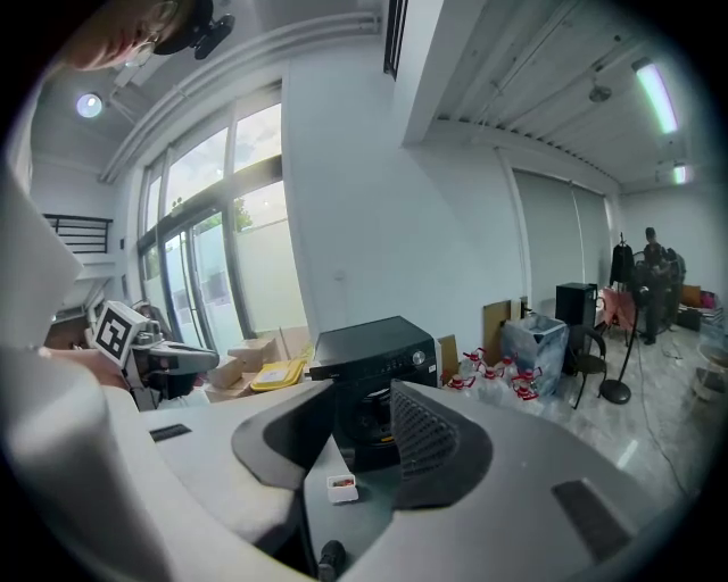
- depth at the spot at 352,174: 1.41 m
- viewer distance to the spot at 209,249: 1.82 m
- dist the spot at 243,166 to the spot at 411,210: 2.23 m
- the spot at 436,354 z-depth: 0.79 m
- distance from camera to the spot at 485,268: 1.51 m
